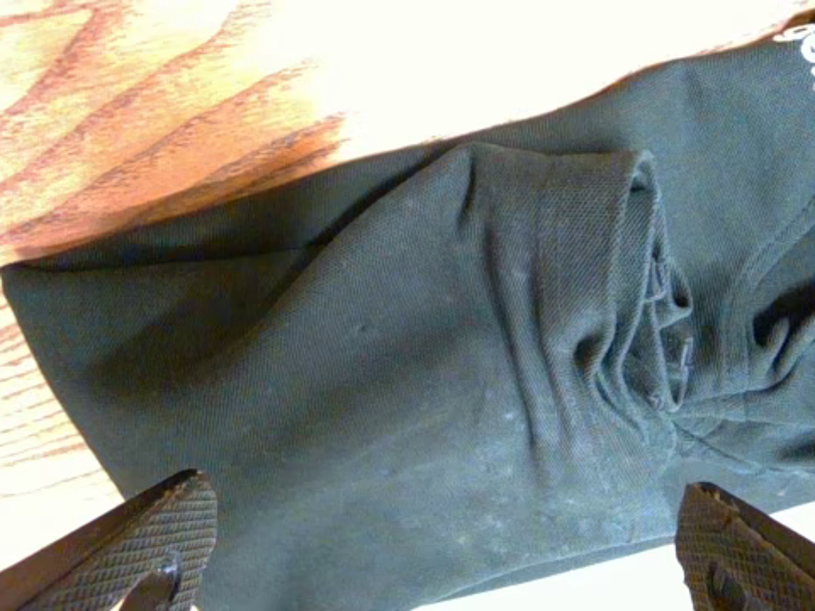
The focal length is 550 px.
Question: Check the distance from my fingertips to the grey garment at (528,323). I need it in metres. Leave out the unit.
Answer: 0.076

